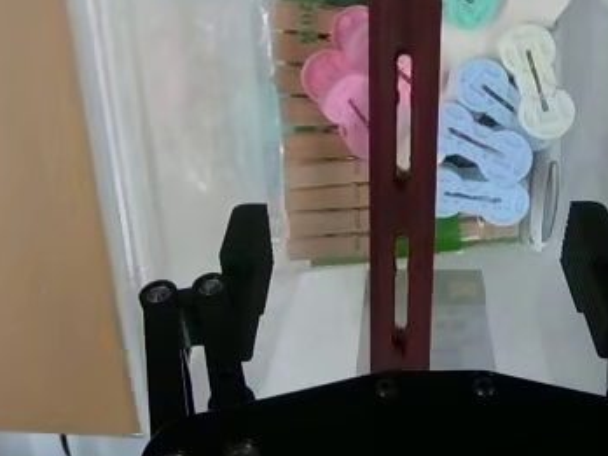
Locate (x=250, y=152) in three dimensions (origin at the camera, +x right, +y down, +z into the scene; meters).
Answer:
(-0.031, -0.045, 0.407)

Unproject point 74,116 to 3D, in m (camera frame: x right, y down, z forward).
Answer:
(-0.139, -0.069, 0.426)

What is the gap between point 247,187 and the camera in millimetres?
418

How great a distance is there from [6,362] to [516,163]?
15.46 inches

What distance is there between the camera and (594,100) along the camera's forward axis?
346mm

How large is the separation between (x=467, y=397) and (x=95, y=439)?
27.43 inches

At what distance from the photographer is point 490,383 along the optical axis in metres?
0.123

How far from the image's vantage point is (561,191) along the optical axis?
1.233 ft

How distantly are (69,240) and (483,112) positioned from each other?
0.943ft

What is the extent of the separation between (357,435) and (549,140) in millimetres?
262

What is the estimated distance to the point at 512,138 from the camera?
1.076 feet

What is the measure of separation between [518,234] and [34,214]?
0.308 metres

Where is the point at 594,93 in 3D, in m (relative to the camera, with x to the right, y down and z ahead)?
(0.153, -0.071, 0.344)

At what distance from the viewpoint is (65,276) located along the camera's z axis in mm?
483

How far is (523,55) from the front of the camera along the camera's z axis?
12.30 inches

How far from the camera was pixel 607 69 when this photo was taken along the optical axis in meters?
0.337

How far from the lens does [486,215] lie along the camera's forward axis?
1.122 feet
